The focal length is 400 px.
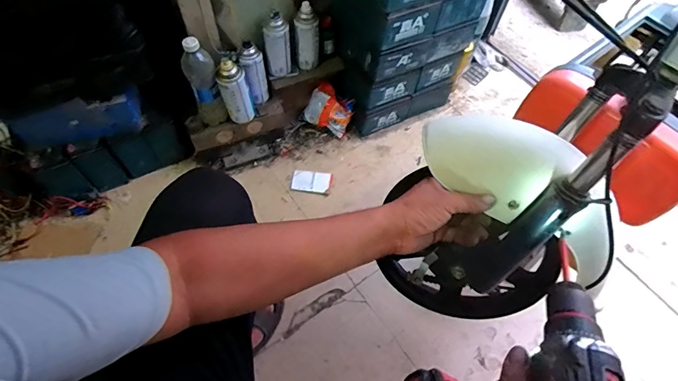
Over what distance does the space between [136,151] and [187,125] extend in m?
0.14

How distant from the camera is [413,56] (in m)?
0.99

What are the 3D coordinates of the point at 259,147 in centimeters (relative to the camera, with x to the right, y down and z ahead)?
(-21.6, -11.7, 107.9)

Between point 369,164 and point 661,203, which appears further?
point 369,164

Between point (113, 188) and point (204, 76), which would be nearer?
point (204, 76)

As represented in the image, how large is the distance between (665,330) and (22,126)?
1.48 meters

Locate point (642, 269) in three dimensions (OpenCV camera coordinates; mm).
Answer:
(760, 197, 994)

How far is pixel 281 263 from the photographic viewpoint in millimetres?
402

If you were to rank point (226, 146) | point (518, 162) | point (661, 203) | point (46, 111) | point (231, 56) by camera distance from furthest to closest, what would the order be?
point (226, 146) → point (231, 56) → point (46, 111) → point (661, 203) → point (518, 162)

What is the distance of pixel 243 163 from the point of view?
1066 millimetres

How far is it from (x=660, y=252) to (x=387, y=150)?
74.2cm

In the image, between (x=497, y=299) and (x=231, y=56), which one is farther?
(x=231, y=56)

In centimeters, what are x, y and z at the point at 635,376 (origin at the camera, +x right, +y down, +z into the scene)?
(61.8, 38.7, 82.8)

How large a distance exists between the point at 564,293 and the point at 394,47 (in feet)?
2.32

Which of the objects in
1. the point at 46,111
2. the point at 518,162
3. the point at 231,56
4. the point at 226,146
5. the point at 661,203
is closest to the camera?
the point at 518,162

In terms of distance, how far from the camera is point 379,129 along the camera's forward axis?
1161mm

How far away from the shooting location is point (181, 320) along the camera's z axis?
0.37 meters

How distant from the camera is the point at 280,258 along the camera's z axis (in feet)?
1.32

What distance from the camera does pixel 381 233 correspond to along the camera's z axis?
442 millimetres

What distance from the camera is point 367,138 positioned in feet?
3.76

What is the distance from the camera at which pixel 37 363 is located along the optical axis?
244 mm

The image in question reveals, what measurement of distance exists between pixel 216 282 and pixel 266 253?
0.05 meters

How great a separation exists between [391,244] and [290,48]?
2.212ft
